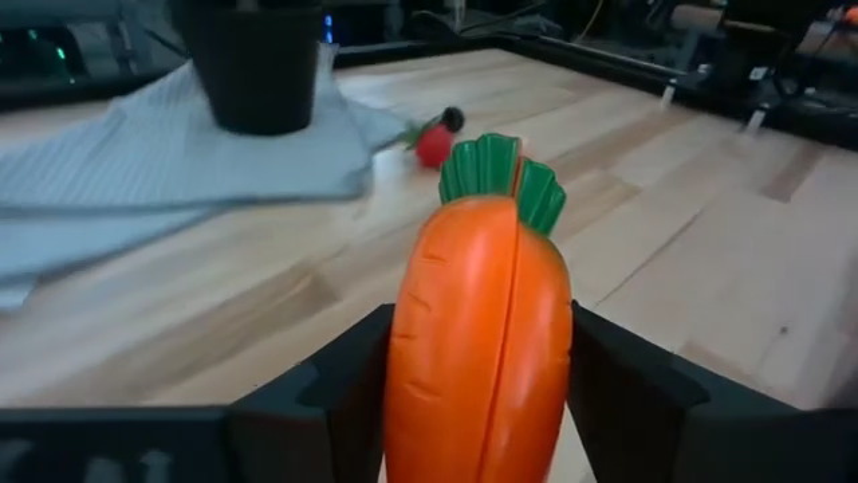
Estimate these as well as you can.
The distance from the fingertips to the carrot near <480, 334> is 0.033 m.
